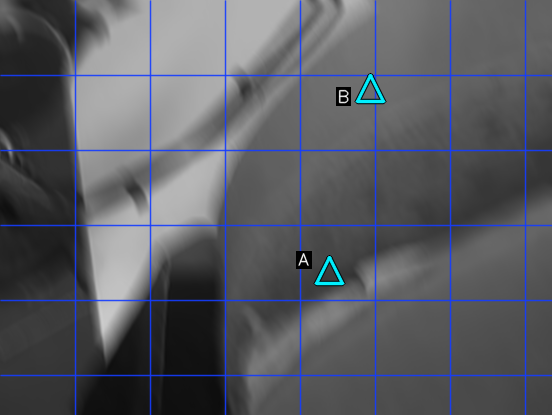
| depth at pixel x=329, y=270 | 0.062m |
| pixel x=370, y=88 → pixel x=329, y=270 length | 0.017m |
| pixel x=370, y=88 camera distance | 0.063m |
